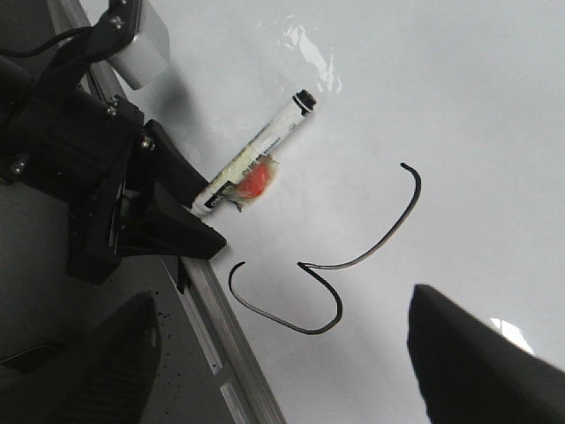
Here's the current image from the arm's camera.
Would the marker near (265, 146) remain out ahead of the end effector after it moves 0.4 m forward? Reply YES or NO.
NO.
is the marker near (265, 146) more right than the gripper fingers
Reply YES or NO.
NO.
